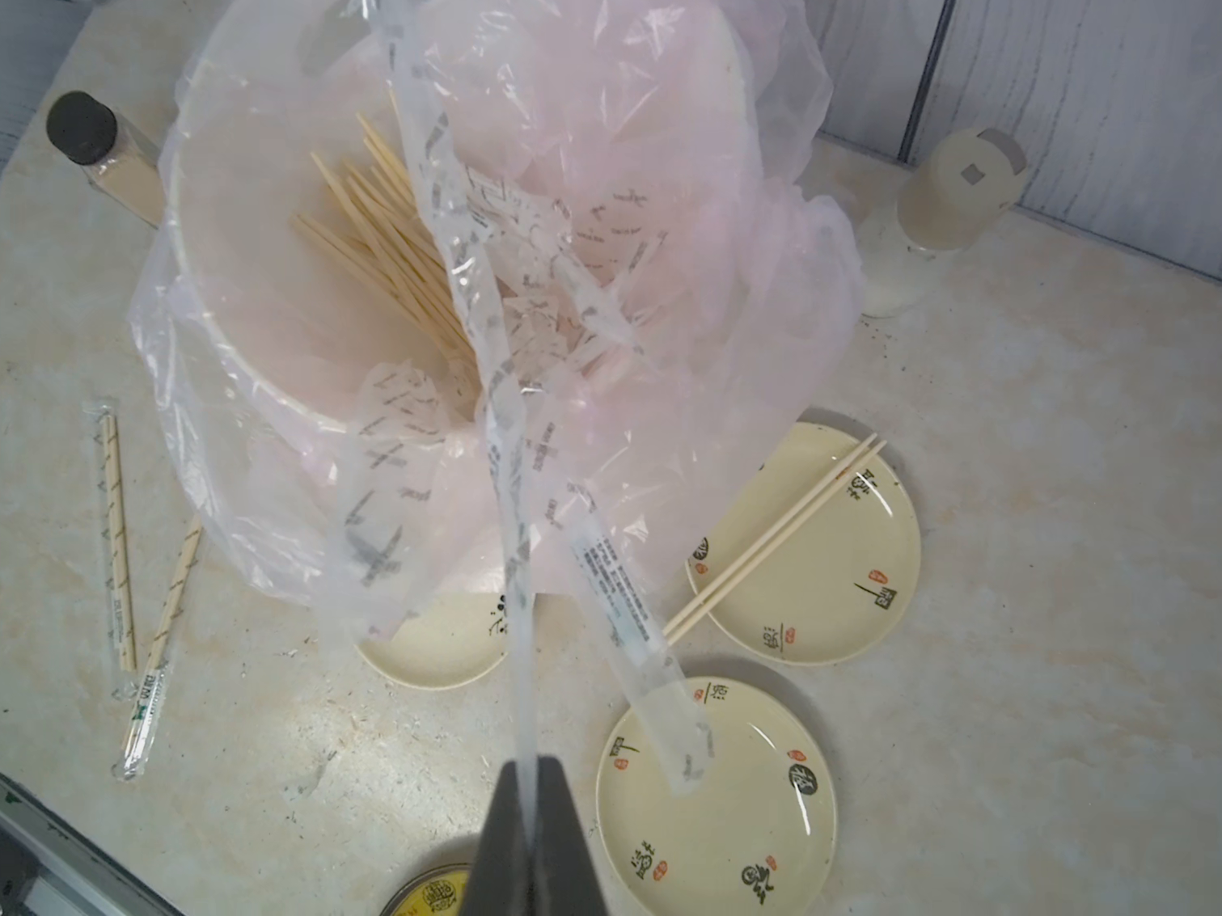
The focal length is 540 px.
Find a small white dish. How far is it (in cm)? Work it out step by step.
Pixel: (735, 846)
Opposite edges: (596, 799), (834, 793)
Span in pixels = √((834 − 596)² + (799 − 793)²) = 238 px
Physical span ≈ 15.2 cm
Depth = focal length × physical span ÷ span in pixels = 540 × 15.2 ÷ 238 = 34.5 cm
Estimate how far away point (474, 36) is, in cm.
20.5
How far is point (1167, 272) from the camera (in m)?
0.370
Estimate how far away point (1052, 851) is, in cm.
33.9
